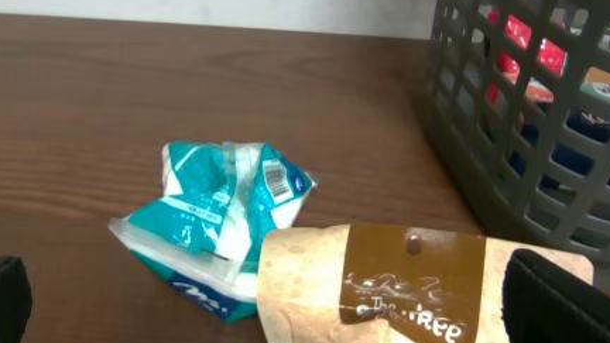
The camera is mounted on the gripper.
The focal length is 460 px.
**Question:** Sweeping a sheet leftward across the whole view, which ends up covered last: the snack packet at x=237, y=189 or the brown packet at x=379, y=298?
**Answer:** the snack packet

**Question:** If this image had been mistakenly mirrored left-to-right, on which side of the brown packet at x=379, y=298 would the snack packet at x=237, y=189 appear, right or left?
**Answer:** right

